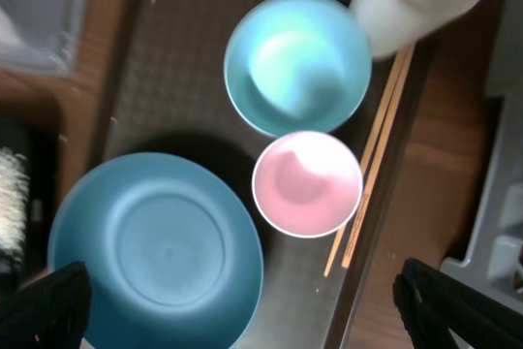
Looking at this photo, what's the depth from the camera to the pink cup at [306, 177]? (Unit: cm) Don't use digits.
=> twenty-four centimetres
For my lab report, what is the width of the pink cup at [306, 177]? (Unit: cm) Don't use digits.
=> eight centimetres
